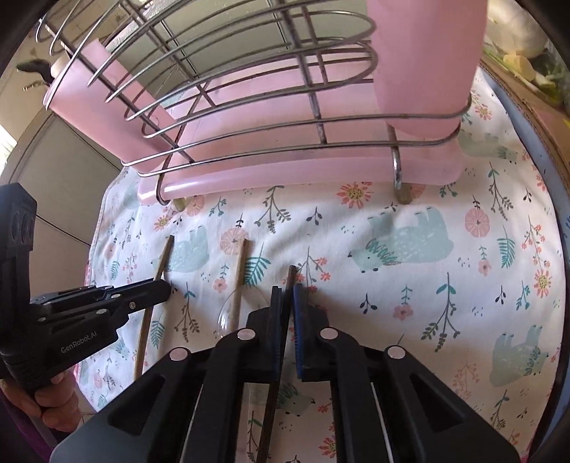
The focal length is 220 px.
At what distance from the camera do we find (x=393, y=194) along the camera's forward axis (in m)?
0.133

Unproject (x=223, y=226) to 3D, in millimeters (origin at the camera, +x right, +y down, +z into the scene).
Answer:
(-46, -7, 161)

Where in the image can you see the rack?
(232,71)

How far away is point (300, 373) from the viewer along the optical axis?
68mm

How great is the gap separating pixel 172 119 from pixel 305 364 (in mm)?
201

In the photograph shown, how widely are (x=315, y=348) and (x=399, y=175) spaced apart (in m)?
0.093

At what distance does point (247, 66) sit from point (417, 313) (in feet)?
0.482

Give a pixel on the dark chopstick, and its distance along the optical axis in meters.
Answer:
(291, 277), 0.129 meters

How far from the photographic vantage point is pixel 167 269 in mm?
165

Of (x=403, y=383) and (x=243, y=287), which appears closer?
(x=403, y=383)

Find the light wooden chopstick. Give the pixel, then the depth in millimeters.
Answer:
(162, 260), 168 millimeters

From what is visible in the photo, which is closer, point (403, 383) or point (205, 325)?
point (403, 383)

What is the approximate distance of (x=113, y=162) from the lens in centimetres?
71.2

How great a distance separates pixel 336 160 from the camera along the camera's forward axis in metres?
0.113

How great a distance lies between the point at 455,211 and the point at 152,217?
265mm

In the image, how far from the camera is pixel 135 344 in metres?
0.148

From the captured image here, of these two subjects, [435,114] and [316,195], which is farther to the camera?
[316,195]

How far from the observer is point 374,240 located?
0.125m

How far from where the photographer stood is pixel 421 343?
0.311 feet

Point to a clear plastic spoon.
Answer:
(228, 317)

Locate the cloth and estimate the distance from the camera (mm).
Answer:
[445, 285], 100 mm

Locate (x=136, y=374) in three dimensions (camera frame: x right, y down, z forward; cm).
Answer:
(-13.1, 12.2, 13.0)
